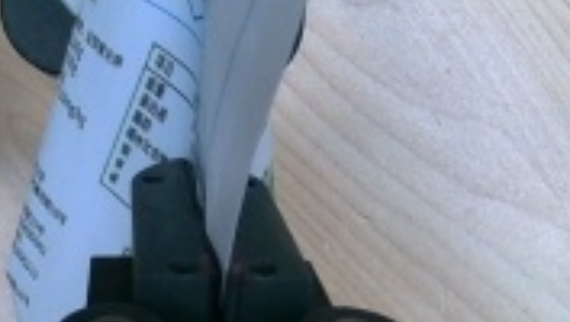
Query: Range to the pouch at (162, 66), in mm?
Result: 117
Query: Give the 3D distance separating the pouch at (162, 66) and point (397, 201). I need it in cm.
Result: 15.7
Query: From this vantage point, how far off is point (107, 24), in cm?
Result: 12.0
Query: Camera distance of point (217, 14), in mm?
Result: 94
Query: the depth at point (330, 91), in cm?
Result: 25.6
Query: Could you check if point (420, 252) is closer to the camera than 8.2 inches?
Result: No
